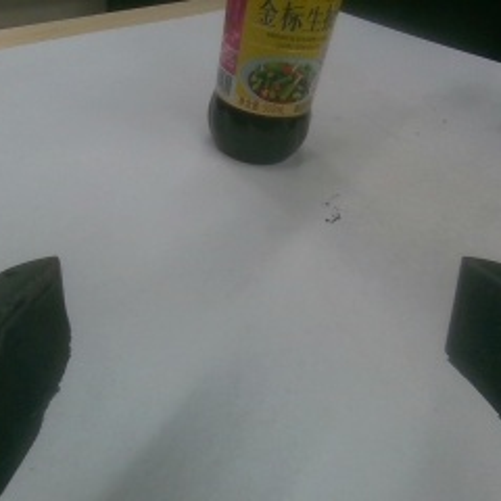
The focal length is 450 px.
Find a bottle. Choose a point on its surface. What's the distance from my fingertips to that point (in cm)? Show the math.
Where the fingertips would meet: at (252, 276), depth ≈ 11.2 cm
Bottle: at (276, 30), depth ≈ 22.9 cm
Forward = object depth - fingertip depth = 22.9 - 11.2 = 11.7 cm
Right of the fingertips ≈ 2.4 cm
Down from the fingertips ≈ -11.8 cm
Total distance = √(forward² + right² + down²) = √(11.7² + 2.4² + (-11.8)²) = 16.8 cm
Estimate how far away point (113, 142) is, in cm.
28.3
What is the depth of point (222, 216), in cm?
24.2
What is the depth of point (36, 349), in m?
0.076
